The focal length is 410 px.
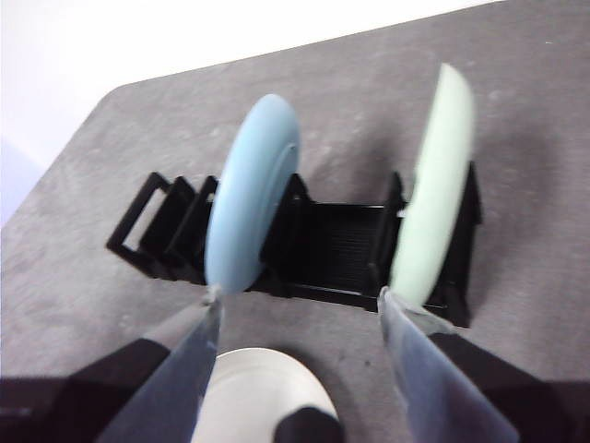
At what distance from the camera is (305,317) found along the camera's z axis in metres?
0.424

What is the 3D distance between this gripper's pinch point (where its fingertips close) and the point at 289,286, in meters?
0.300

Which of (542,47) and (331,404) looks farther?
(542,47)

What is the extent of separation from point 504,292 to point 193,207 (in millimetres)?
336

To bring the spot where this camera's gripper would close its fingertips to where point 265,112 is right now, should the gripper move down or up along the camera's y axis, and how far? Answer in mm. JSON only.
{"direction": "up", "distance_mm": 114}

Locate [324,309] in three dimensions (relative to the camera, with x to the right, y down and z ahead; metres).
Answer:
(0.022, 0.091, 0.421)

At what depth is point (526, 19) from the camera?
544 mm

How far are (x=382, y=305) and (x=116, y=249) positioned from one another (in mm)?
450

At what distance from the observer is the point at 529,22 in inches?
21.25

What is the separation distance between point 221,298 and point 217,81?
49.0cm

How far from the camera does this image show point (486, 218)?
0.405 m

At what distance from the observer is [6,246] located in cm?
76.8

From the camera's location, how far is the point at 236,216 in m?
0.317

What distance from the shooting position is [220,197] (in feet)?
1.020

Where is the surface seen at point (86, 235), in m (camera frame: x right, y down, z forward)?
(-0.352, 0.025, 0.681)

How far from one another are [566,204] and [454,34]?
32.5 centimetres

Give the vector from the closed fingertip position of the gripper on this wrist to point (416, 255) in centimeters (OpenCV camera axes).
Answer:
(6.8, -0.5, 11.3)

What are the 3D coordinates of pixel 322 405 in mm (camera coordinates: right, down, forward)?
(16, 152, 343)

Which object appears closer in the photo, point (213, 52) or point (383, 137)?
point (383, 137)

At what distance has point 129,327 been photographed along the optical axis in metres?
0.519

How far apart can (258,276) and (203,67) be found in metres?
0.603

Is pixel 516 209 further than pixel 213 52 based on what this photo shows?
No

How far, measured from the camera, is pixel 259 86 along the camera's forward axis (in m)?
0.731

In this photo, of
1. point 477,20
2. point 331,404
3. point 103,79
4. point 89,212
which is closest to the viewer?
point 331,404

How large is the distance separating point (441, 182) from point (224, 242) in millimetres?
168

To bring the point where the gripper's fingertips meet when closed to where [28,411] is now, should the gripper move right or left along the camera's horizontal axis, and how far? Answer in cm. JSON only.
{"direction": "left", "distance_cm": 3.4}

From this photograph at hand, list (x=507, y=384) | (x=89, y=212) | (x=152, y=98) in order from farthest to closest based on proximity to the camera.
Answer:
1. (x=152, y=98)
2. (x=89, y=212)
3. (x=507, y=384)
